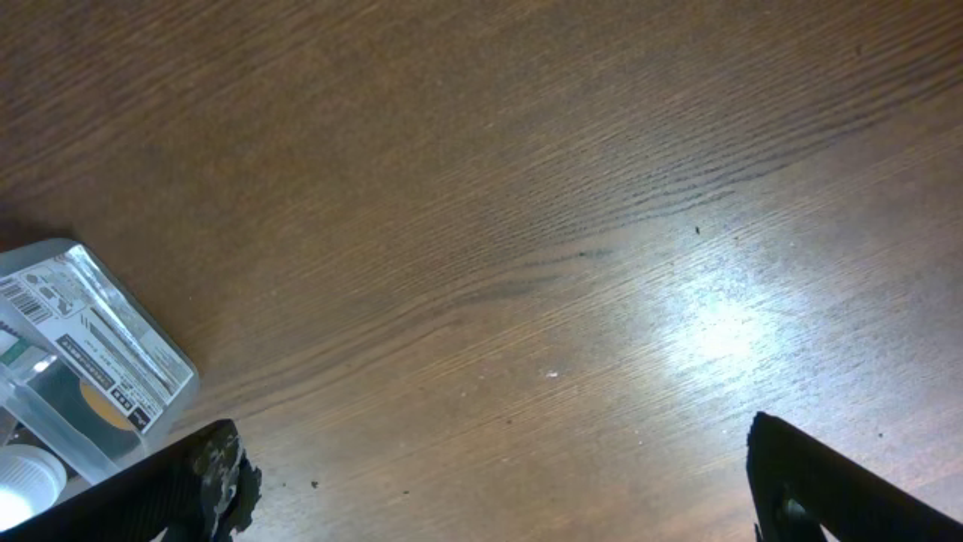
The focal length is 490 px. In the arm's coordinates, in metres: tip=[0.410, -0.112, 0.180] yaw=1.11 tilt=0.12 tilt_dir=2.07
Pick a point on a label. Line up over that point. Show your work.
Label: pixel (62, 292)
Spot straight below the gripper: (455, 221)
Offset right in the image ≈ -0.187 m
Offset up in the image ≈ -0.021 m
Image right, in the arm's axes = (cos(yaw), sin(yaw)) = (cos(1.11), sin(1.11)) = (0.445, 0.896)
Image up, in the arm's axes = (-sin(yaw), cos(yaw)) = (-0.896, 0.445)
Move = offset right * image right + offset up * image up = -0.187 * (0.445, 0.896) + (-0.021) * (-0.896, 0.445) = (-0.064, -0.177) m
Target = tip + move = (0.410, -0.112) + (-0.064, -0.177) = (0.346, -0.289) m
Length of the move = sqrt((-0.064)^2 + (-0.177)^2) = 0.188 m
Lined up already (within 0.02 m)? 0.188 >= 0.02, so no
